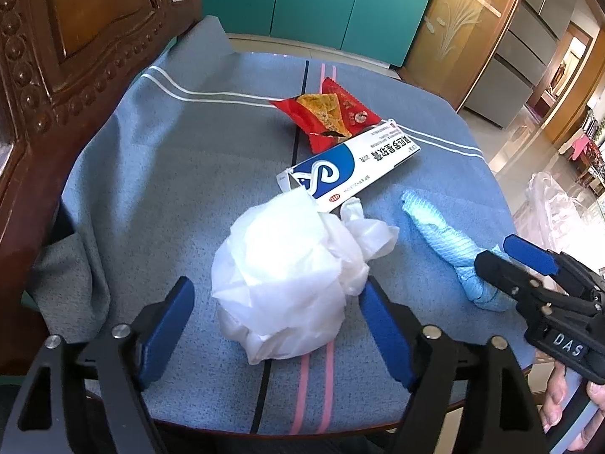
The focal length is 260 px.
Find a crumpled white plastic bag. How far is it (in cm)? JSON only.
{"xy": [286, 275], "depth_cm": 9.1}
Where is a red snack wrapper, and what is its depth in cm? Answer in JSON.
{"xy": [328, 115], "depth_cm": 21.7}
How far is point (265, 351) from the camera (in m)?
0.106
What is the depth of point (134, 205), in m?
0.168
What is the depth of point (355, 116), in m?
0.221
